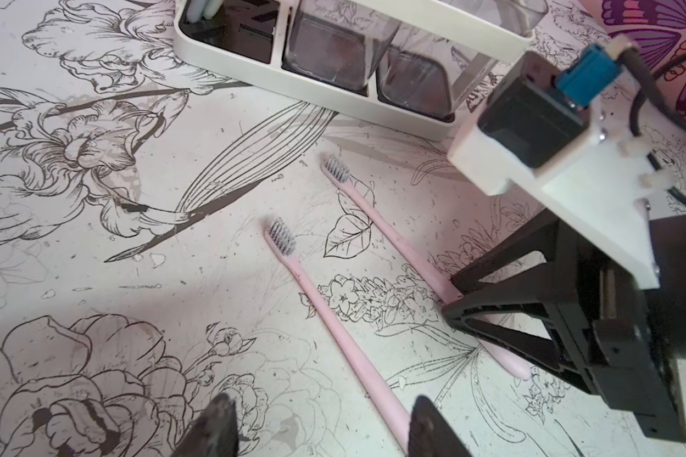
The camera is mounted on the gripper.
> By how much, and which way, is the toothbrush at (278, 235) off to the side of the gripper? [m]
It's 0.026 m to the left.
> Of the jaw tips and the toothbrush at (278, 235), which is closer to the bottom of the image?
The jaw tips are closer to the bottom edge than the toothbrush at (278, 235).
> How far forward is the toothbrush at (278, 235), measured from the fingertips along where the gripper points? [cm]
Estimated 11.6 cm.
